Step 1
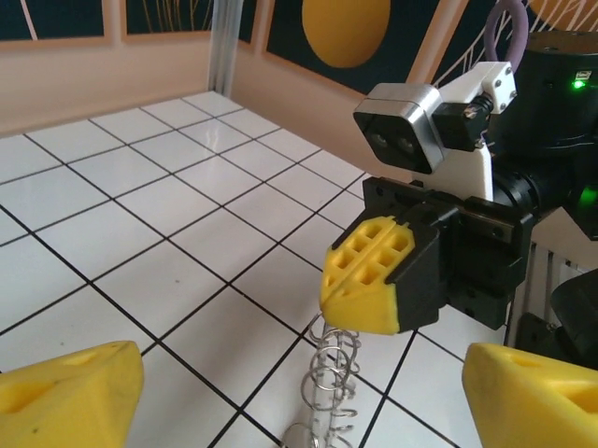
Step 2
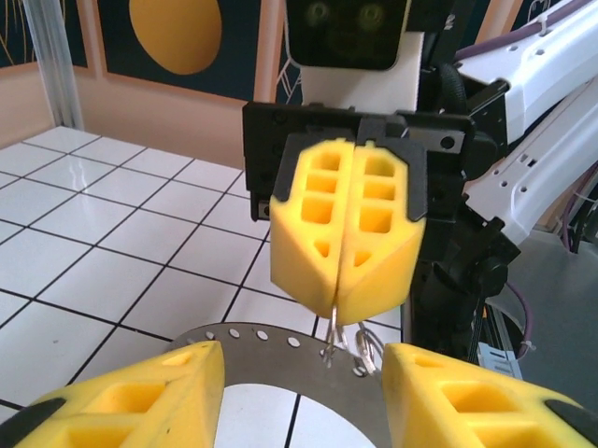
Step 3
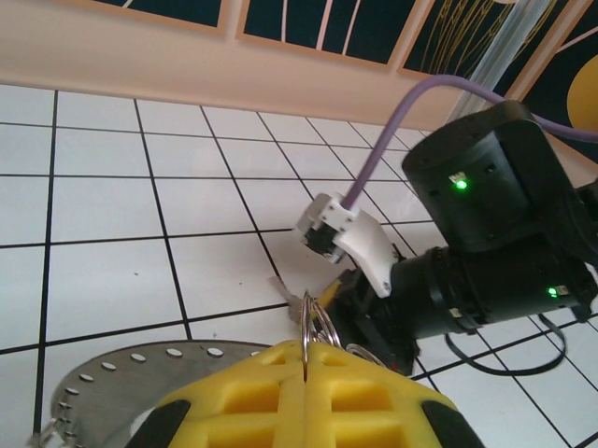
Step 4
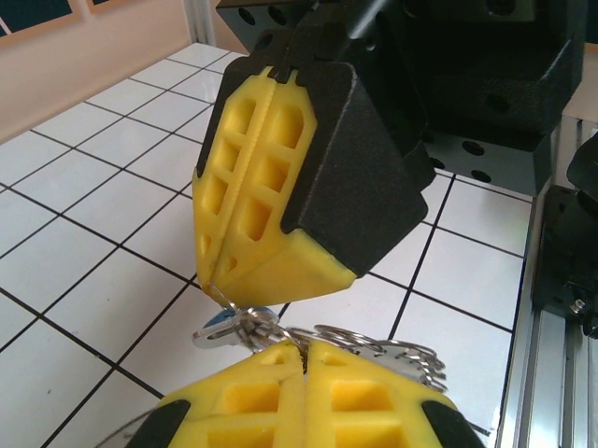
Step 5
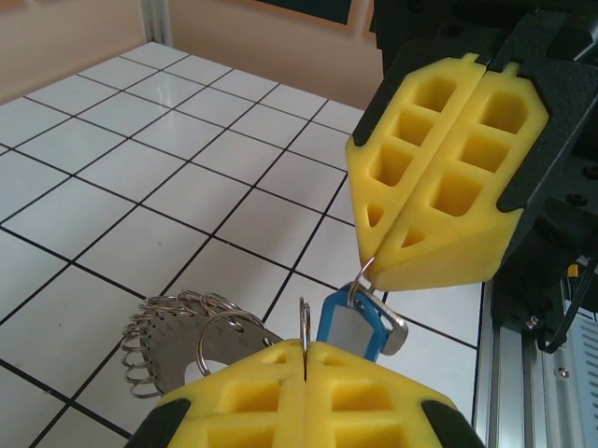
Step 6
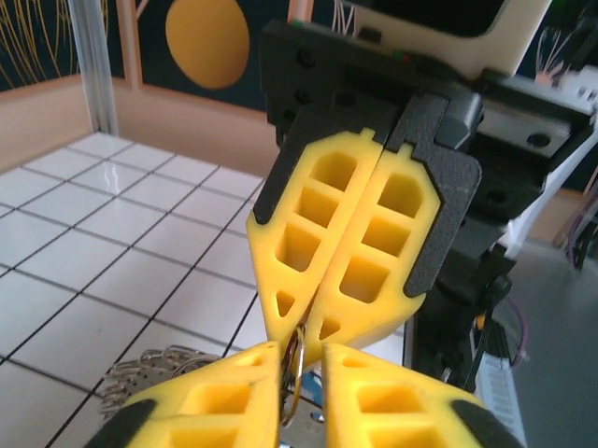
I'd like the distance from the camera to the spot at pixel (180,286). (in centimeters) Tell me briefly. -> Roughly 49 cm from the viewpoint.
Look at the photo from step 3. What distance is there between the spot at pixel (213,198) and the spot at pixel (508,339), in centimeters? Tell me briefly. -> approx 37 cm
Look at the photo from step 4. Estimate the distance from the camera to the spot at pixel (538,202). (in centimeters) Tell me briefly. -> It's about 46 cm away.
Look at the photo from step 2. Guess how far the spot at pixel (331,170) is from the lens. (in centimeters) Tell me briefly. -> Somewhere near 14 cm.
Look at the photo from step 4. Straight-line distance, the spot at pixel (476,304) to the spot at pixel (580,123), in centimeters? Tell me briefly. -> Close to 44 cm.
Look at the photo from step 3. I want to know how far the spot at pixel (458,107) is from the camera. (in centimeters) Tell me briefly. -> The depth is 90 cm.
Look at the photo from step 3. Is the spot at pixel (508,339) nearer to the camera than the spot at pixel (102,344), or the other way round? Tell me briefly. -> That would be the spot at pixel (102,344).
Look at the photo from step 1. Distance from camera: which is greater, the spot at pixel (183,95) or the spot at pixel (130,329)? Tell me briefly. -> The spot at pixel (183,95) is further.
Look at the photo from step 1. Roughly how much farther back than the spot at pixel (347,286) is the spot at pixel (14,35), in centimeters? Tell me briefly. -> I'd say 31 cm.
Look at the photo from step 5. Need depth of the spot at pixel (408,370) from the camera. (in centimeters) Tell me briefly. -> Estimated at 33 cm.
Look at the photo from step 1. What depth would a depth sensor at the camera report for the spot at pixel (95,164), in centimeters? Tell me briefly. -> It's roughly 52 cm from the lens.
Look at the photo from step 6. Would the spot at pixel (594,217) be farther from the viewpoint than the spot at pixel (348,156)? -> yes
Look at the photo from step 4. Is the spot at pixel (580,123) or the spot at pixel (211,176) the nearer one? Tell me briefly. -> The closer one is the spot at pixel (211,176).
